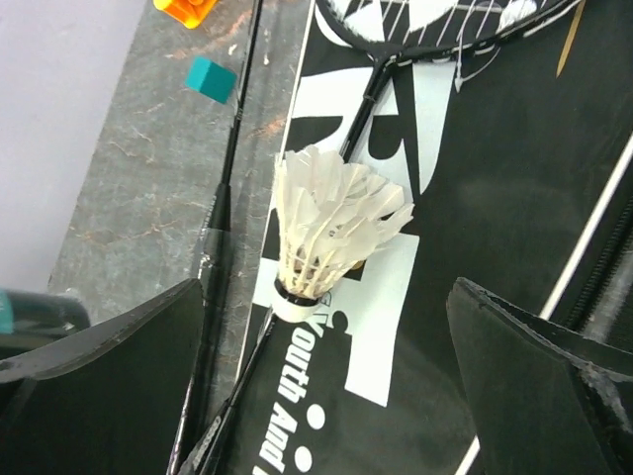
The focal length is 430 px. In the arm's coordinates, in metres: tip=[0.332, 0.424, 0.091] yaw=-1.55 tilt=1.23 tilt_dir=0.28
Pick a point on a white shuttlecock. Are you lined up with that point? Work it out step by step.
White shuttlecock: pixel (344, 212)
Spot straight below the gripper: (407, 302)
Gap right in the picture ≈ -0.015 m
Gap up in the picture ≈ 0.040 m
Picture right, in the arm's axes = (cos(yaw), sin(yaw)) = (cos(-1.55), sin(-1.55)) = (0.021, -1.000)
Picture up, in the arm's axes = (-sin(yaw), cos(yaw)) = (1.000, 0.021)
Move = gap right × picture right + gap up × picture up = -0.015 × (0.021, -1.000) + 0.040 × (1.000, 0.021) = (0.040, 0.016) m
Target = tip + move = (0.332, 0.424) + (0.040, 0.016) = (0.372, 0.440) m
Length of the move = √(0.040² + 0.016²) = 0.043 m
Lined up (within 0.02 m)? 0.043 ≥ 0.02, so no
